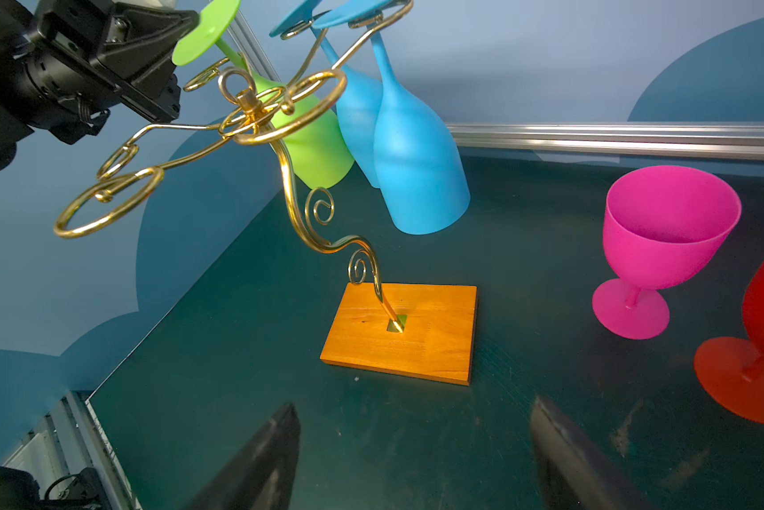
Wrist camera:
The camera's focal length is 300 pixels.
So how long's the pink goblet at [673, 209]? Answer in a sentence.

The length of the pink goblet at [673, 209] is about 18.0 cm.

